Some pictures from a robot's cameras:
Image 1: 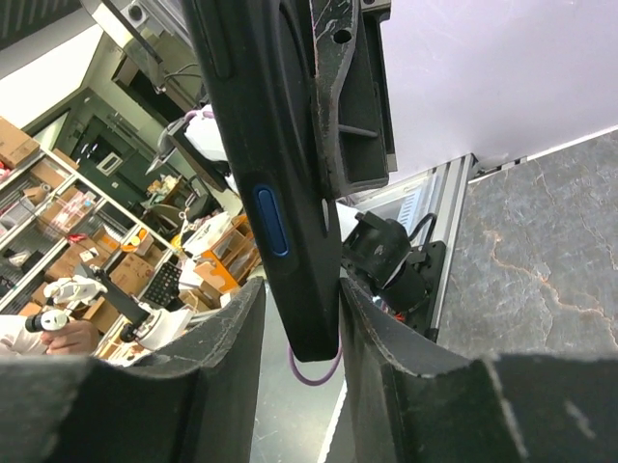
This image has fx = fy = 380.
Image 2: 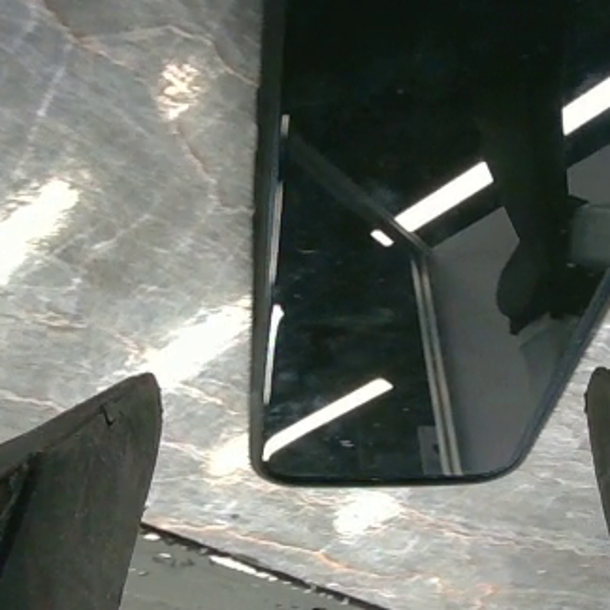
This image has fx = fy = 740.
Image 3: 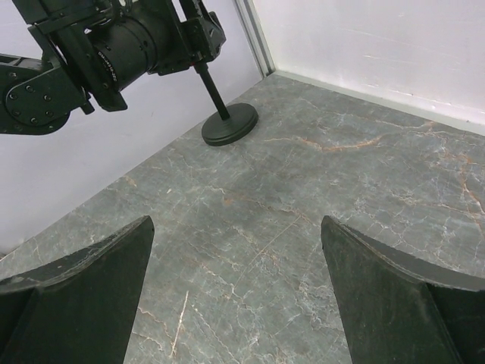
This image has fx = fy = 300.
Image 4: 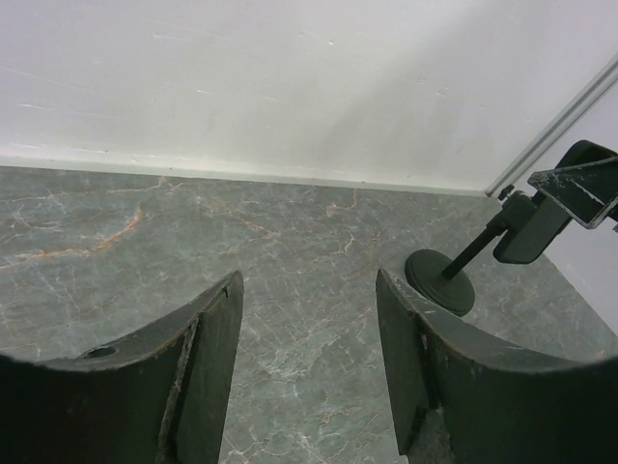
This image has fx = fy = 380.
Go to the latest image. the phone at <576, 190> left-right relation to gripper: right
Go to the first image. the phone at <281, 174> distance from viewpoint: 7.9 centimeters
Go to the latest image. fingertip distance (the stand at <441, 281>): 42.6 centimeters
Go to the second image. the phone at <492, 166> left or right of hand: right
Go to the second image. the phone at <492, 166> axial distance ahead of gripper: 2.3 centimeters
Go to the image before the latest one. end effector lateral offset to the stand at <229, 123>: left by 1.6 centimeters
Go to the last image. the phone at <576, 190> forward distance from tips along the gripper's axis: 17.1 centimeters
